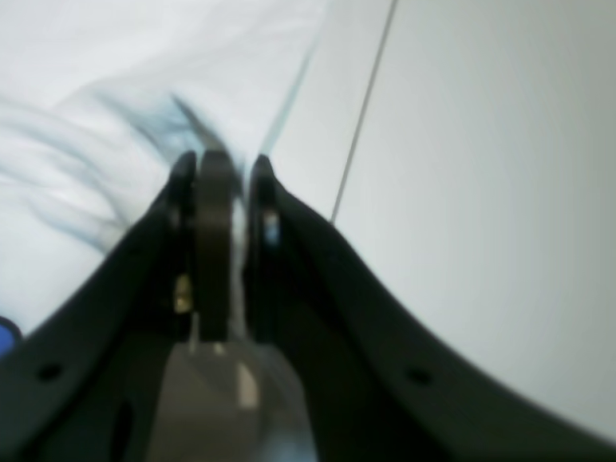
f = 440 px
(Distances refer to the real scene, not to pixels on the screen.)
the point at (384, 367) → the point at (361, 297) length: 16 mm
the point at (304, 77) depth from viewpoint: 172 mm
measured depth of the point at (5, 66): 135 mm
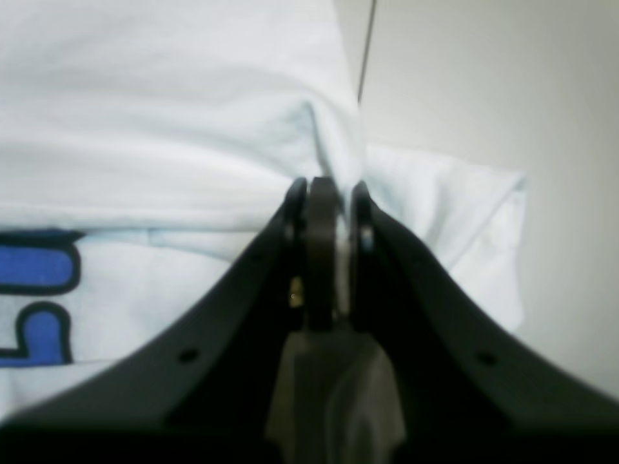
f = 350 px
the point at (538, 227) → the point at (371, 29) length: 94 mm
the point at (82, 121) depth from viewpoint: 131 mm
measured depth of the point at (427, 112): 125 mm
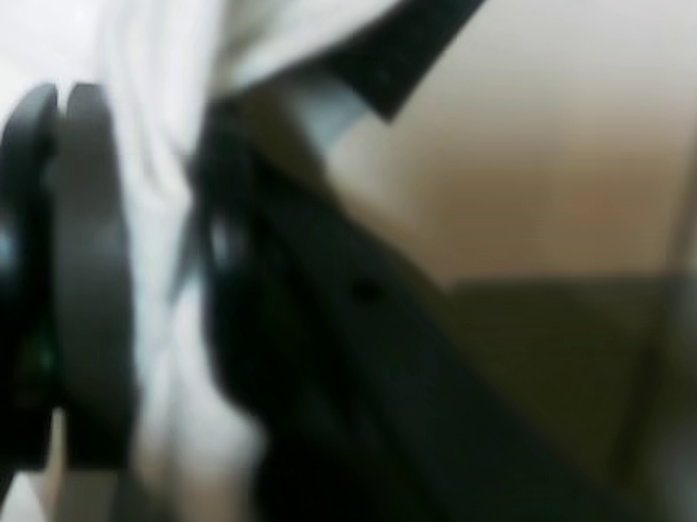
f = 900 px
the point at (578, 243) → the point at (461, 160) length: 17 mm
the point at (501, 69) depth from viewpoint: 112 mm
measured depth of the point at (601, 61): 110 mm
